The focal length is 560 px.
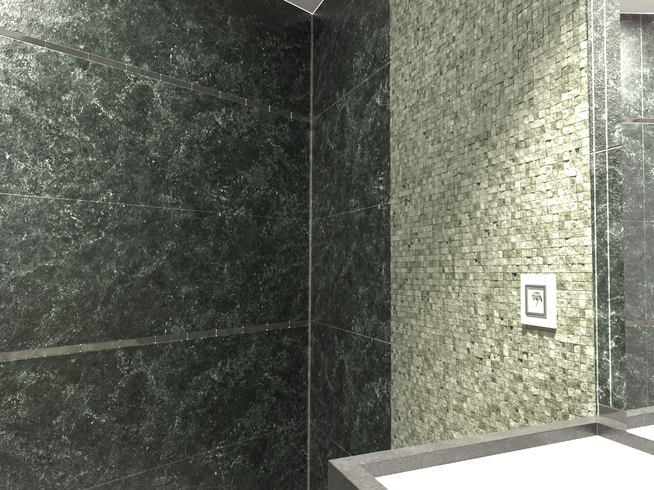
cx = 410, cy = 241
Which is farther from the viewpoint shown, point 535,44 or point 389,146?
point 389,146

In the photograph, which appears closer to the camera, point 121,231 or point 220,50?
point 121,231

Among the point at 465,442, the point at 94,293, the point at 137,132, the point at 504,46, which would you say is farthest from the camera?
the point at 137,132

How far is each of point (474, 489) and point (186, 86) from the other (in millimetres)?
2190

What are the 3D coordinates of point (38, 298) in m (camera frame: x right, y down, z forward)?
(-1.34, 0.21, 2.00)

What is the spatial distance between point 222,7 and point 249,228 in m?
1.07

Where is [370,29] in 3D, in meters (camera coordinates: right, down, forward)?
(-0.17, -0.91, 2.41)

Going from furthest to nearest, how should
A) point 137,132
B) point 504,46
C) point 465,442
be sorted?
1. point 137,132
2. point 504,46
3. point 465,442

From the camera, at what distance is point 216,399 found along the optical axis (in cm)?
259

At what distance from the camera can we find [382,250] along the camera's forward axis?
2241 mm

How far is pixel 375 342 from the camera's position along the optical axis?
89.9 inches

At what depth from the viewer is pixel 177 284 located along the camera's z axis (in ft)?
8.02

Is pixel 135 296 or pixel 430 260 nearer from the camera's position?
pixel 430 260

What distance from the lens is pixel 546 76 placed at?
139 cm

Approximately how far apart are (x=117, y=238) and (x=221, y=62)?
98 centimetres

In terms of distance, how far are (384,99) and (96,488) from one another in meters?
1.89

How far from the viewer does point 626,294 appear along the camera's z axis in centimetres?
110

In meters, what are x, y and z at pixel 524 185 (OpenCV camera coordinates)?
(0.30, -0.14, 1.46)

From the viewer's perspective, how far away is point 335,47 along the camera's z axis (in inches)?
110

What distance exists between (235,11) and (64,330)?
65.3 inches

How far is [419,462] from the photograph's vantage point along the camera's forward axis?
967 mm

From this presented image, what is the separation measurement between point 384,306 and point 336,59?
1315mm

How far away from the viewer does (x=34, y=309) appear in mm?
1997
